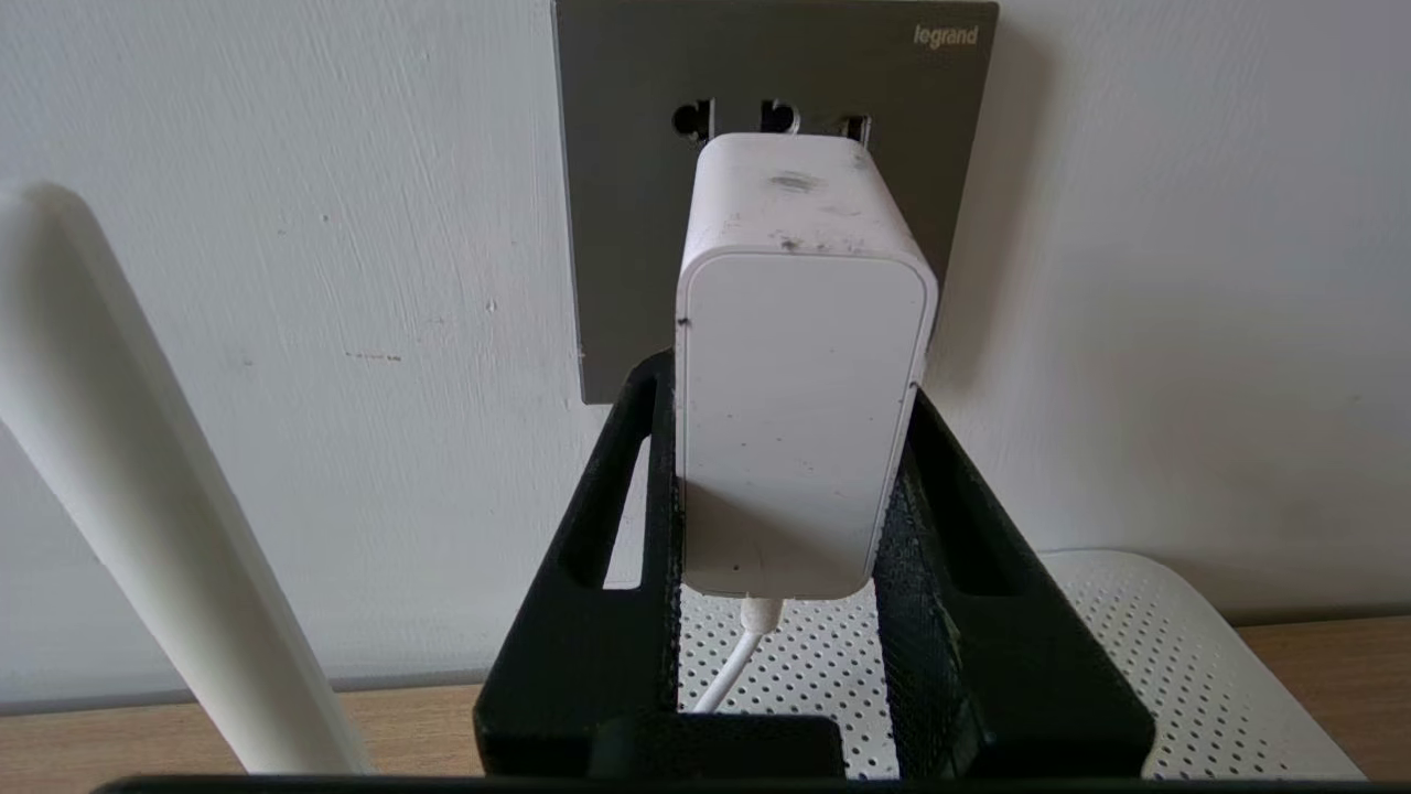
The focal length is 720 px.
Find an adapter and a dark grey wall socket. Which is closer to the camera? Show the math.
Adapter: at (799, 331), depth ≈ 8.5 cm
Dark grey wall socket: at (616, 222), depth ≈ 15.6 cm
Comparison: 8.5 < 15.6
Answer: adapter
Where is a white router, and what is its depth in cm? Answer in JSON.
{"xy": [1159, 650], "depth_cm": 21.2}
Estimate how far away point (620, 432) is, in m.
0.10
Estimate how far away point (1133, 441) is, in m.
0.22
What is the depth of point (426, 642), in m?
0.23
